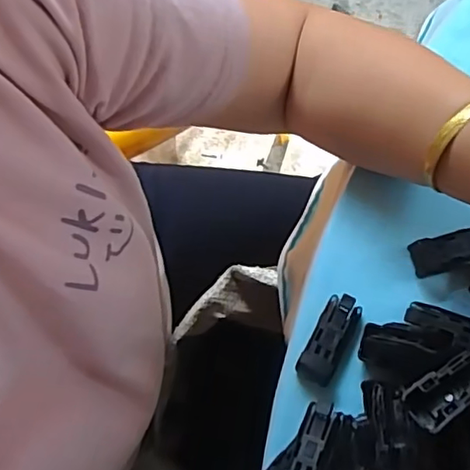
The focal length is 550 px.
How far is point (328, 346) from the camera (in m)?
0.296
